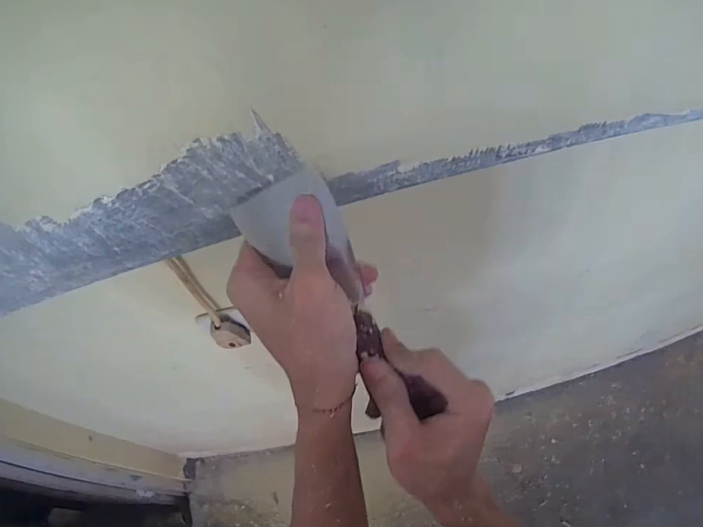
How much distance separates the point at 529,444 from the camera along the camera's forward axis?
1.244 meters

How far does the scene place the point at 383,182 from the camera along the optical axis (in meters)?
0.286

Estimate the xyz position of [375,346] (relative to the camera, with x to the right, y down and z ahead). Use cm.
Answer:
(1.5, 5.2, 27.9)

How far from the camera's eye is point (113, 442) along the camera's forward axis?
1.107m

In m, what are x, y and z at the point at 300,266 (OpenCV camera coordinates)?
(-0.029, 0.002, 0.251)

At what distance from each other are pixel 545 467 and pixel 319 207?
1311mm

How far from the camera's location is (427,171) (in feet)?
0.931

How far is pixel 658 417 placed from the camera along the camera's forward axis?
3.847 ft

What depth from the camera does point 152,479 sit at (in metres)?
1.337

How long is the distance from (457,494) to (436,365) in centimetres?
9.4

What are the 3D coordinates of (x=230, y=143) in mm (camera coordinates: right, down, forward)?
(-68, -68, 239)

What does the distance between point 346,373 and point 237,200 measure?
0.417 ft

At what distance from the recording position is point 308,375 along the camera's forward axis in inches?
9.80

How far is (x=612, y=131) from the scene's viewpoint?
268 millimetres

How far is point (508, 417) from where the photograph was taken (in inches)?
50.68
